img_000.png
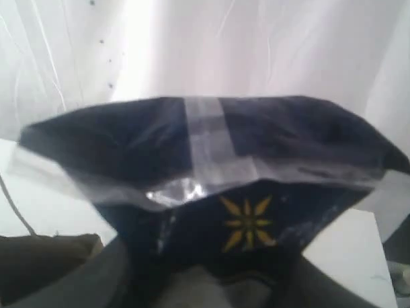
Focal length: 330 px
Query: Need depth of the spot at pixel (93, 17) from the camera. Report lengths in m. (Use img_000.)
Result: 0.633
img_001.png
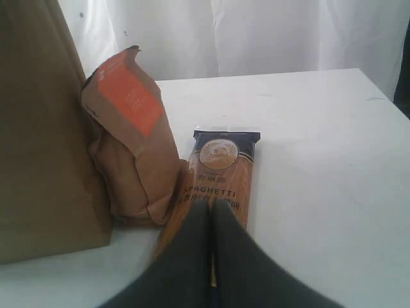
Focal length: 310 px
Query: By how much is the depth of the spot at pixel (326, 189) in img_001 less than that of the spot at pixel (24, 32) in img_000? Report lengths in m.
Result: 0.298
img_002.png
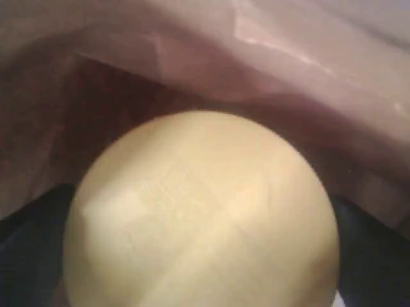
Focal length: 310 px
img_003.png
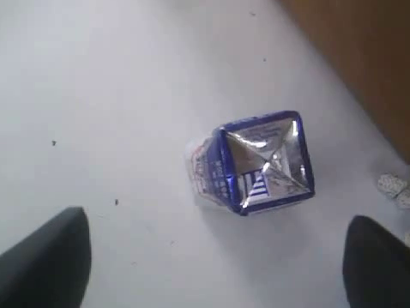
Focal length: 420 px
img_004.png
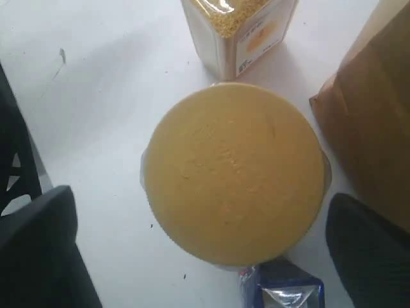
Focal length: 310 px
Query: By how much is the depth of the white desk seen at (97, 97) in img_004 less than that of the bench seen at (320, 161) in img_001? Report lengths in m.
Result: 0.090
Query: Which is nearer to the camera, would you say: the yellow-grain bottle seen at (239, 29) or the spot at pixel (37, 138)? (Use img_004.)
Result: yellow-grain bottle seen at (239, 29)
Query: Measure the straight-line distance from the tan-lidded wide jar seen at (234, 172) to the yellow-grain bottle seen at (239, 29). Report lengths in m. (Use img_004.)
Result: 0.105
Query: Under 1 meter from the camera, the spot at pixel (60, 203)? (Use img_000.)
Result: Yes.
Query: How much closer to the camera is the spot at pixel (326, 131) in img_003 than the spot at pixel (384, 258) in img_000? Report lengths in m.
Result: 0.333
